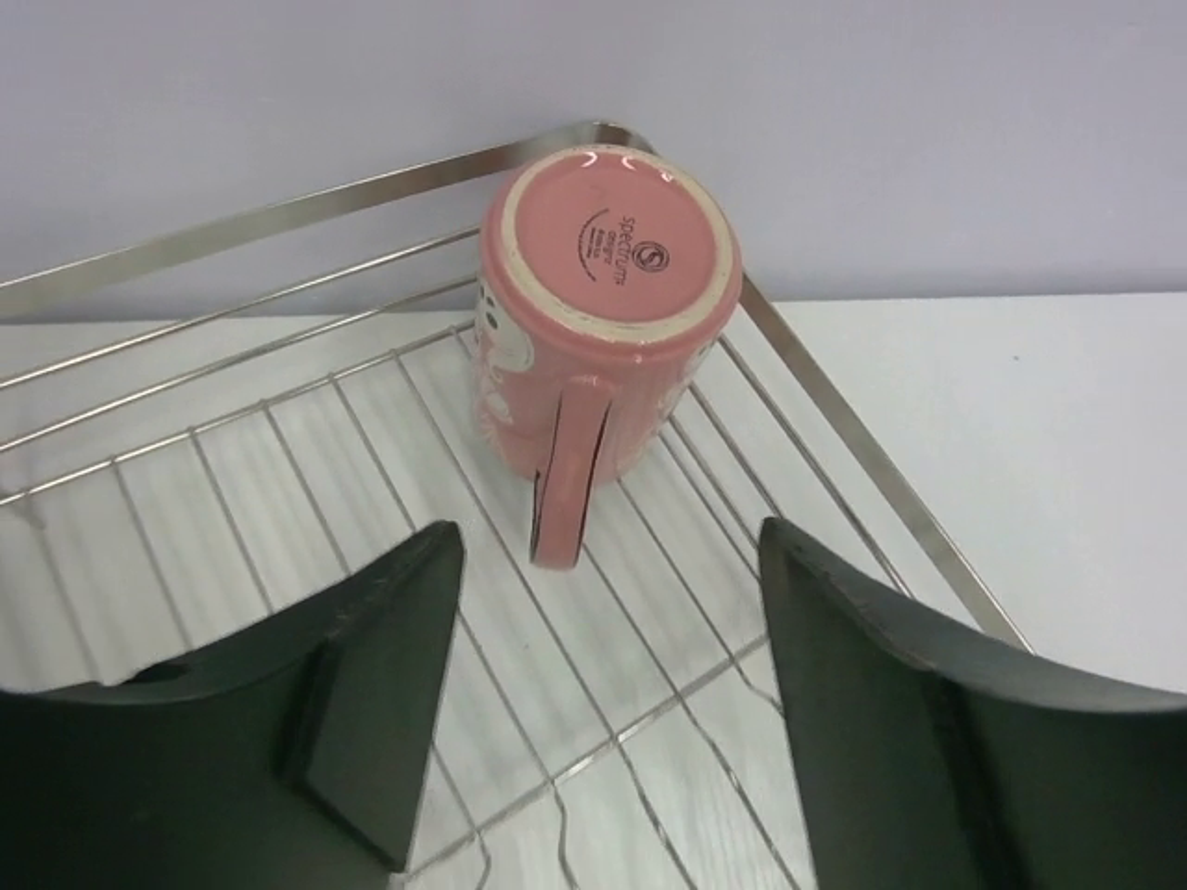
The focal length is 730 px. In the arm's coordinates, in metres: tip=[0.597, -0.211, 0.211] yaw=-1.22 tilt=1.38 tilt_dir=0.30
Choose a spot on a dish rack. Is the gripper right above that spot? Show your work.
Dish rack: at (204, 468)
Spot straight below the gripper: (516, 690)
Gap right in the picture: about -0.138 m
Gap up in the picture: about 0.082 m
Picture right, in the arm's axes = (cos(yaw), sin(yaw)) = (cos(-1.22), sin(-1.22)) = (0.344, -0.939)
Picture up, in the arm's axes = (-sin(yaw), cos(yaw)) = (0.939, 0.344)
Move = gap right * picture right + gap up * picture up = -0.138 * (0.344, -0.939) + 0.082 * (0.939, 0.344) = (0.030, 0.158) m
Goal = tip + move = (0.597, -0.211) + (0.030, 0.158) = (0.627, -0.053) m
Length of the move = sqrt(0.030^2 + 0.158^2) = 0.161 m
Lined up (within 0.02 m)? 0.161 >= 0.02, so no
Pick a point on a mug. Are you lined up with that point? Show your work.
Mug: at (612, 264)
Spot straight below the gripper: (516, 690)
Gap right in the picture: about 0.008 m
Gap up in the picture: about 0.104 m
Picture right, in the arm's axes = (cos(yaw), sin(yaw)) = (cos(-1.22), sin(-1.22)) = (0.344, -0.939)
Picture up, in the arm's axes = (-sin(yaw), cos(yaw)) = (0.939, 0.344)
Move = gap right * picture right + gap up * picture up = 0.008 * (0.344, -0.939) + 0.104 * (0.939, 0.344) = (0.100, 0.028) m
Goal = tip + move = (0.597, -0.211) + (0.100, 0.028) = (0.697, -0.183) m
Length of the move = sqrt(0.100^2 + 0.028^2) = 0.104 m
Lined up (within 0.02 m)? 0.104 >= 0.02, so no
